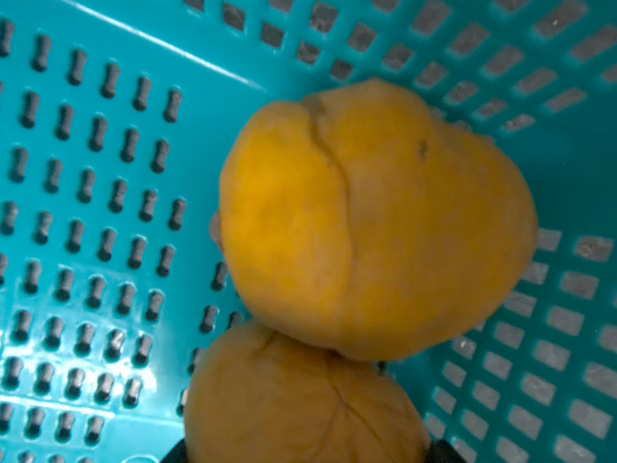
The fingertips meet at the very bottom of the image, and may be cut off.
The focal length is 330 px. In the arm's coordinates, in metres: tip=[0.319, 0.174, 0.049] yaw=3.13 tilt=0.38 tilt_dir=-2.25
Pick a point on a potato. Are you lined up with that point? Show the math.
Potato: pixel (308, 419)
Where the gripper would land: (320, 454)
Offset right in the image ≈ -0.006 m
Offset up in the image ≈ 0.019 m
Image right, in the arm's axes = (cos(yaw), sin(yaw)) = (cos(3.13), sin(3.13)) = (-1.000, 0.012)
Image up, in the arm's axes = (-sin(yaw), cos(yaw)) = (-0.012, -1.000)
Move = offset right × image right + offset up × image up = -0.006 × (-1.000, 0.012) + 0.019 × (-0.012, -1.000) = (0.006, -0.019) m
Goal = tip + move = (0.319, 0.174) + (0.006, -0.019) = (0.325, 0.155) m
Length of the move = √(0.006² + (-0.019)²) = 0.01992 m
Lined up (within 0.02 m)? 0.01992 < 0.02, so yes
